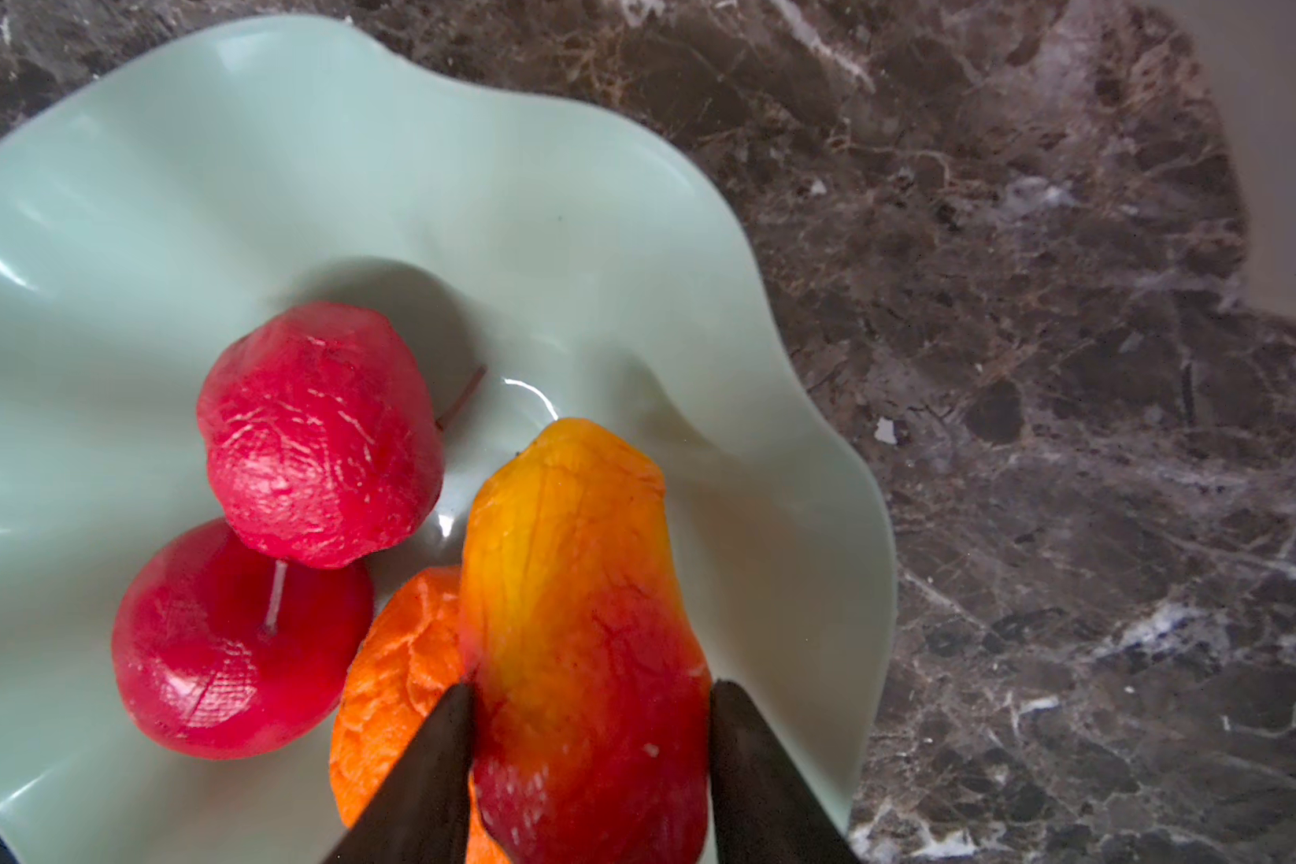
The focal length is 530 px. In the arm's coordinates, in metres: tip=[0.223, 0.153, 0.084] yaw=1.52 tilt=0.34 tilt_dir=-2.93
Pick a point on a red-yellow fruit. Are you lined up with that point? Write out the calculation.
Red-yellow fruit: pixel (566, 558)
Where the gripper would land: (590, 705)
Gap right in the picture: about -0.003 m
Gap up in the picture: about 0.028 m
Picture right, in the arm's axes = (cos(yaw), sin(yaw)) = (cos(1.52), sin(1.52)) = (0.051, 0.999)
Picture up, in the arm's axes = (-sin(yaw), cos(yaw)) = (-0.999, 0.051)
Move = gap right * picture right + gap up * picture up = -0.003 * (0.051, 0.999) + 0.028 * (-0.999, 0.051) = (-0.028, -0.002) m
New position = tip + move = (0.223, 0.153) + (-0.028, -0.002) = (0.195, 0.151) m
Length of the move = sqrt((-0.028)^2 + (-0.002)^2) = 0.028 m
Lined up (within 0.02 m)? 0.028 >= 0.02, so no
